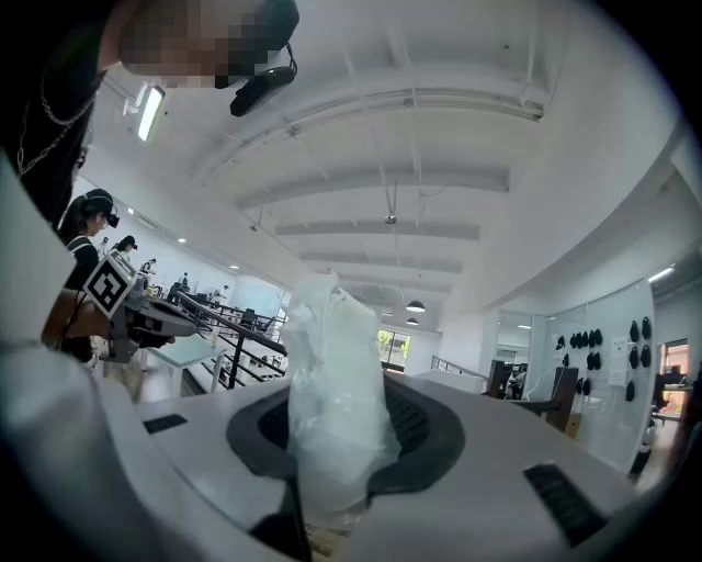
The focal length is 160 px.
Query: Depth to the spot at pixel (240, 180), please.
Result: approximately 2.812 m
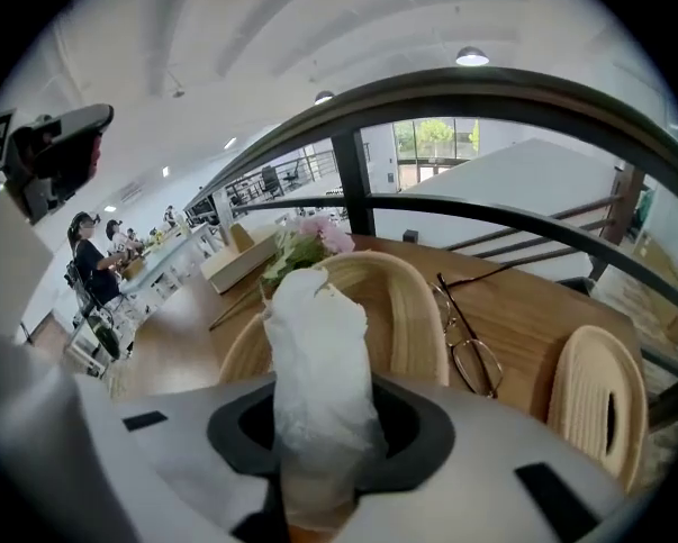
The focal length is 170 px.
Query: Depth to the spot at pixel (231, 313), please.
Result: approximately 0.276 m
